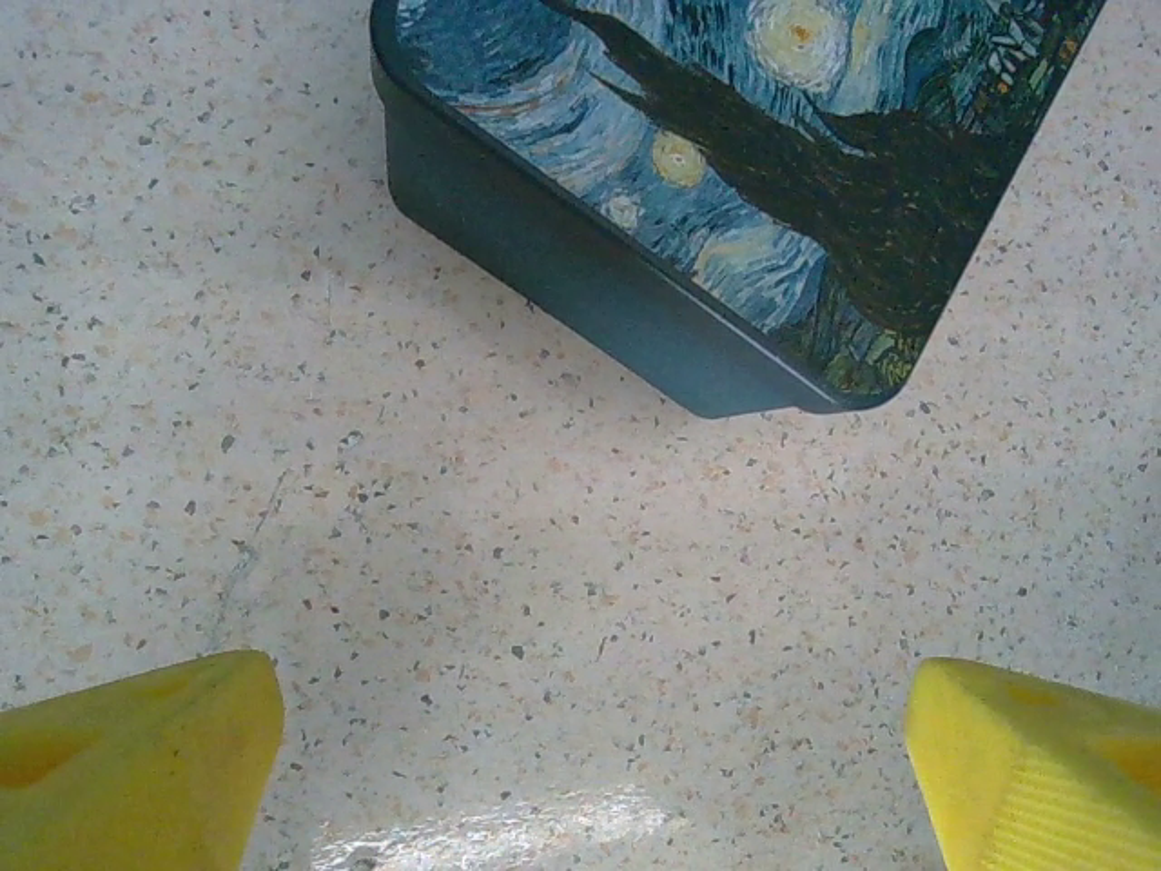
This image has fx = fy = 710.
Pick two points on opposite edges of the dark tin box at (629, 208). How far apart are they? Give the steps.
Real span ≈ 14.6 cm
Endpoints: (400, 208), (995, 208)
Span in pixels = 995 - 400 = 595 px
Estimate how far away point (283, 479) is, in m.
0.187
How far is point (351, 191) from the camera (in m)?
0.195
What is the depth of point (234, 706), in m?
0.083
